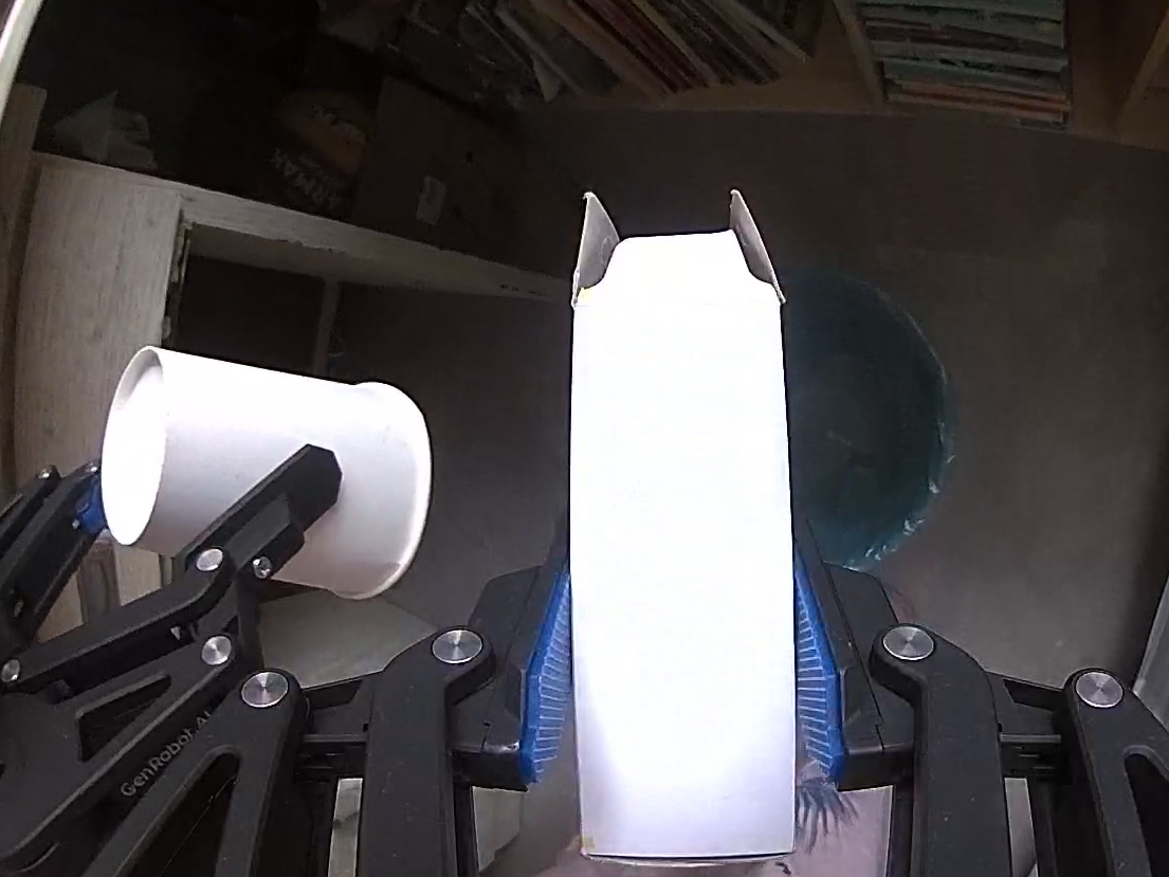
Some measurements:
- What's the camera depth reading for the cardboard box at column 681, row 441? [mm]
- 103 millimetres
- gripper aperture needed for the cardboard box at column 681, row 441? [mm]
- 34 millimetres
